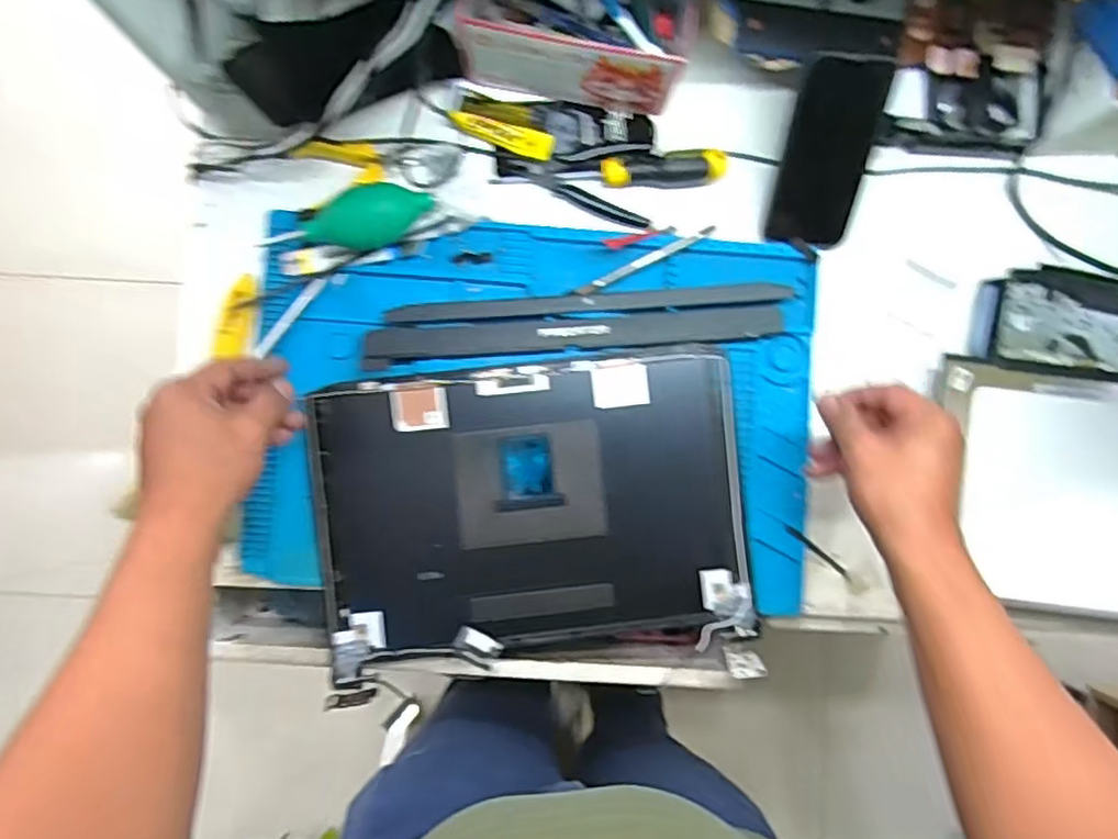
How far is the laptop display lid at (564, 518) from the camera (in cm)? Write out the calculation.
Opposite edges: (314, 512), (743, 512)
Physical size parallel to the image plane ~ 35.9 cm
Apparent size = 743 - 314 = 429 px
Focal length ~ 680 px
Depth = focal length * physical size / apparent size = 680 * 35.9 / 429 = 56.9 cm
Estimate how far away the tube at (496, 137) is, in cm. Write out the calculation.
Opposite edges: (449, 120), (554, 146)
Physical size parallel to the image plane ~ 9.2 cm
Apparent size = sqrt((554 - 449)**2 + (146 - 120)**2) = 108 px
Depth = focal length * physical size / apparent size = 680 * 9.2 / 108 = 57.9 cm
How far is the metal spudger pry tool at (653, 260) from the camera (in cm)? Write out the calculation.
Opposite edges: (578, 294), (715, 227)
Physical size parallel to the image plane ~ 12.9 cm
Apparent size = sqrt((715 - 578)**2 + (294 - 227)**2) = 153 px
Depth = focal length * physical size / apparent size = 680 * 12.9 / 153 = 57.3 cm
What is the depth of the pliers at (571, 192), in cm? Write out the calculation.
Opposite edges: (494, 162), (652, 222)
Physical size parallel to the image plane ~ 14.5 cm
Apparent size = sqrt((652 - 494)**2 + (222 - 162)**2) = 169 px
Depth = focal length * physical size / apparent size = 680 * 14.5 / 169 = 58.3 cm
